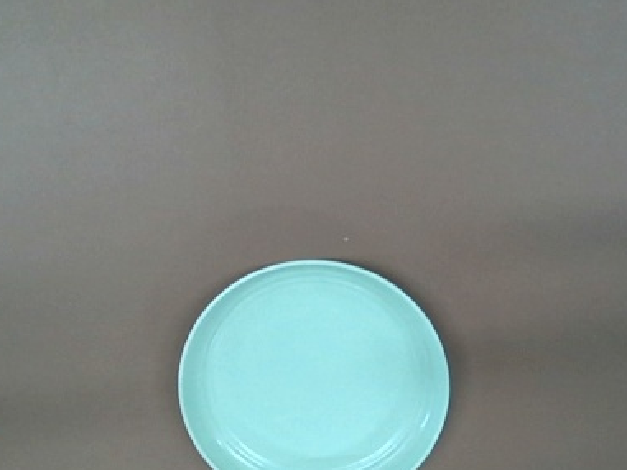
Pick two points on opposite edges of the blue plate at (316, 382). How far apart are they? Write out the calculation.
Actual size: about 20.1 cm
Opposite edges: (180, 385), (448, 385)
Size in pixels = 448 - 180 = 268 px
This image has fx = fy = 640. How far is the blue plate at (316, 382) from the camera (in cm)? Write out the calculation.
Depth = focal length * actual size / size in pixels = 640 * 20.1 / 268 = 48.0 cm
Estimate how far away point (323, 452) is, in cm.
50.3
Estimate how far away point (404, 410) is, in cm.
49.0
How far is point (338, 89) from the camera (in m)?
0.431
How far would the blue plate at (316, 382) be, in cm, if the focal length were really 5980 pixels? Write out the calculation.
Depth = focal length * actual size / size in pixels = 5980 * 20.1 / 268 = 448.5 cm
